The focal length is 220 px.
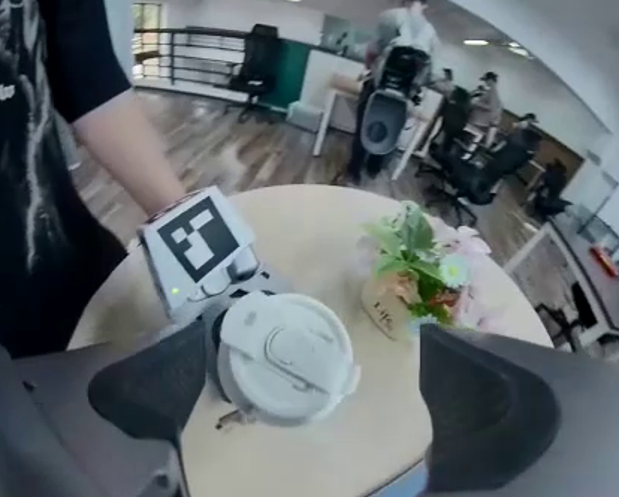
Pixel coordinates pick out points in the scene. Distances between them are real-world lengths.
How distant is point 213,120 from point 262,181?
1.371m

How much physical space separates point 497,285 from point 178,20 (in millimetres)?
5032

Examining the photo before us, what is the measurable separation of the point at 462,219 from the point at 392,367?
255.0 centimetres

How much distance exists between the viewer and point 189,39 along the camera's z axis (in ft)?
7.609

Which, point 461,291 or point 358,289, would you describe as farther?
point 358,289

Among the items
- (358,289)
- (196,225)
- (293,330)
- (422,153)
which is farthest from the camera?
(422,153)

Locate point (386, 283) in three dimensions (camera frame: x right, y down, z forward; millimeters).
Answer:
(105, 50, 303)

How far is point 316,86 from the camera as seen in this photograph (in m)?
2.523

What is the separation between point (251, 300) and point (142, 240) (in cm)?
8.9

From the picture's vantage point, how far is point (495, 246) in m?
2.100

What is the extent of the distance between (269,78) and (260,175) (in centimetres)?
174.2

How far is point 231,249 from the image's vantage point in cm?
18.2

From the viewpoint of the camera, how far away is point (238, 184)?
67.92 inches

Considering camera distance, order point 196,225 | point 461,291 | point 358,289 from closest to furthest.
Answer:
point 196,225 < point 461,291 < point 358,289

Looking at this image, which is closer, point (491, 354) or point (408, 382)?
point (491, 354)

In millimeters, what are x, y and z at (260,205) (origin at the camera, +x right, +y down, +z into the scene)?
(-109, -94, 492)

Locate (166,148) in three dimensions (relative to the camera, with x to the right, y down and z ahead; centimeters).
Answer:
(-138.3, -91.6, 181.1)

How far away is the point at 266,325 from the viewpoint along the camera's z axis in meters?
0.133

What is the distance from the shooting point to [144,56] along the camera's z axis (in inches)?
95.47

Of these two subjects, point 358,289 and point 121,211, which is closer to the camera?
point 358,289

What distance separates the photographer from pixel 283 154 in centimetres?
217.0

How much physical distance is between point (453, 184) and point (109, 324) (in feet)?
8.722

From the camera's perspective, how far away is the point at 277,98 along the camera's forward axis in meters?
2.701
